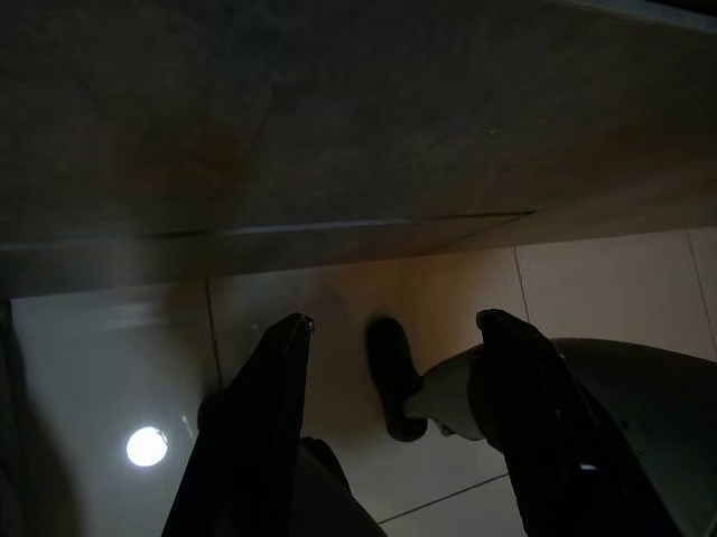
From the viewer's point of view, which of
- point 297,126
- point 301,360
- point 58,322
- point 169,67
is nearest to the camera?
point 301,360

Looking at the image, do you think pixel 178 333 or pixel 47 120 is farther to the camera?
pixel 178 333

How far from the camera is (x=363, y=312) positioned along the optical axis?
703mm

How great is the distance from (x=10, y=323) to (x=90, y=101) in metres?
0.502

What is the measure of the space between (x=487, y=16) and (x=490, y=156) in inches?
5.46

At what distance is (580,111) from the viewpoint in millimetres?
226

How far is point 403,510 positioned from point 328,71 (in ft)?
2.233

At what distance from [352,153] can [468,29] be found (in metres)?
0.099

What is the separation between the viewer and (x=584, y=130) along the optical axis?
0.834 ft

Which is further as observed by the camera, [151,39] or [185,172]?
[185,172]

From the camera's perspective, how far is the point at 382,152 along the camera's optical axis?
0.237 metres

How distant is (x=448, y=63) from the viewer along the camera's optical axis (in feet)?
0.534

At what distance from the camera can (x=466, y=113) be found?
0.208 metres

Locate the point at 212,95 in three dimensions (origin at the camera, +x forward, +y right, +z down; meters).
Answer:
(0.160, -0.053, -0.059)

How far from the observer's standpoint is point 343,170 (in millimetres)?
255

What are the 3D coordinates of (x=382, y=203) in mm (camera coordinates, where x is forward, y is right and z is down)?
(339, 14, -45)

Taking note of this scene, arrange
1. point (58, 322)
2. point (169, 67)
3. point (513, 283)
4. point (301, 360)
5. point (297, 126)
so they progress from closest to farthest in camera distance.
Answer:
point (301, 360) → point (169, 67) → point (297, 126) → point (58, 322) → point (513, 283)

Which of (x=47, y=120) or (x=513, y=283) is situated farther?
(x=513, y=283)

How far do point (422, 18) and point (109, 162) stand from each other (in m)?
0.150

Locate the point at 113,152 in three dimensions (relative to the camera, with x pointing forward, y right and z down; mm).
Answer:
(192, -106, -47)

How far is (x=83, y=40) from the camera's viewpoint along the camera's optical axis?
121 mm

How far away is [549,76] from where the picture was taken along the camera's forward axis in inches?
7.27

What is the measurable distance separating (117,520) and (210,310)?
0.273 meters
